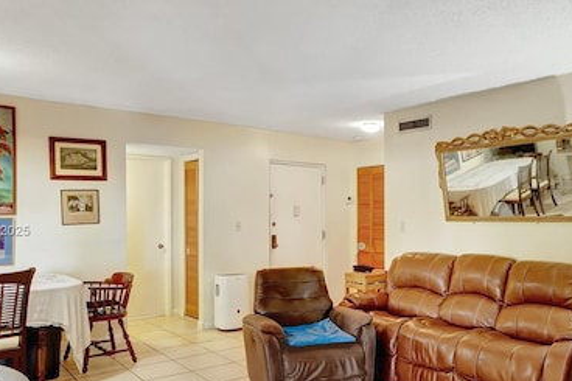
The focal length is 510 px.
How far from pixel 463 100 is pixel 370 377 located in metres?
2.56

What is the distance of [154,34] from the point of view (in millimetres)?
3261

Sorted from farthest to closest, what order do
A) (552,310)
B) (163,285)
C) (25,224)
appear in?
(163,285), (25,224), (552,310)

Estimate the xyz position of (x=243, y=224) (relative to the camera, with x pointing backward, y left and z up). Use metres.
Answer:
(-6.19, 0.50, -0.42)

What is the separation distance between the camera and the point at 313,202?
22.5ft

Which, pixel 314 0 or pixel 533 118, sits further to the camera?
pixel 533 118

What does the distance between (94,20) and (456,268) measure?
3087 millimetres

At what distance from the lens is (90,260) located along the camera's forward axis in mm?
5124

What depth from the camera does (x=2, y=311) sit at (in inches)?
143

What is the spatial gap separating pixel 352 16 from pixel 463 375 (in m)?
2.35

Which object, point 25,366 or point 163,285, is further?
point 163,285

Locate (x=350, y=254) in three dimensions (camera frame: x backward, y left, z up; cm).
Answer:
(-712, -92, -90)

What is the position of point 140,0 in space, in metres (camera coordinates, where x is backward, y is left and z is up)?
(-2.80, 0.74, 0.97)

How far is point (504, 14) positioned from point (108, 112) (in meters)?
3.89

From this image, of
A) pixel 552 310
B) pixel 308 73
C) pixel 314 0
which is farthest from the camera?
pixel 308 73

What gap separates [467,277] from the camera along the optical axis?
392cm

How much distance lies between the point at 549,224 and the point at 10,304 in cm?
401

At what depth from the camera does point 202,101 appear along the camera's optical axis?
197 inches

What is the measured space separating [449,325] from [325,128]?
3128mm

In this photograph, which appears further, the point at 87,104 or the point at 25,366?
the point at 87,104

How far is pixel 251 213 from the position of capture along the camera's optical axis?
6264mm

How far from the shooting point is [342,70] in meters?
3.86

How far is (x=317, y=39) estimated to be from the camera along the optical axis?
128 inches
